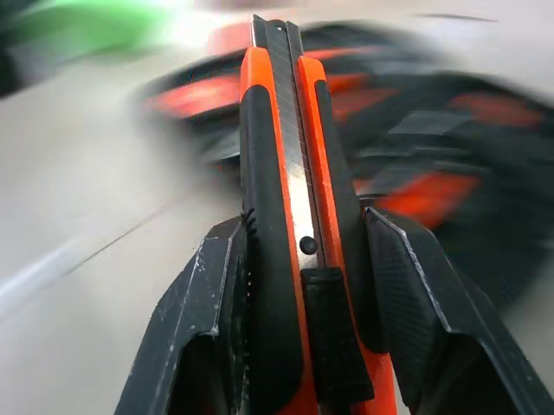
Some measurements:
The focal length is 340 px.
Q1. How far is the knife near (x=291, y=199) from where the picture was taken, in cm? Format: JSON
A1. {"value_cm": 9.5}

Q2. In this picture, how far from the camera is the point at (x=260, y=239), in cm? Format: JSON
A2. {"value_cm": 8.7}

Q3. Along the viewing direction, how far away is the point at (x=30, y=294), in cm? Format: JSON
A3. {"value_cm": 18.5}

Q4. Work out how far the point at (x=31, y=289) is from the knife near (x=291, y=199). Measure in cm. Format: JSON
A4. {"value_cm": 17.4}

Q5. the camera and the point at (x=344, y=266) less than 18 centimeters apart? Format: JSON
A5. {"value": true}

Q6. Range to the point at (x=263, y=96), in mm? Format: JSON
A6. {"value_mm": 114}

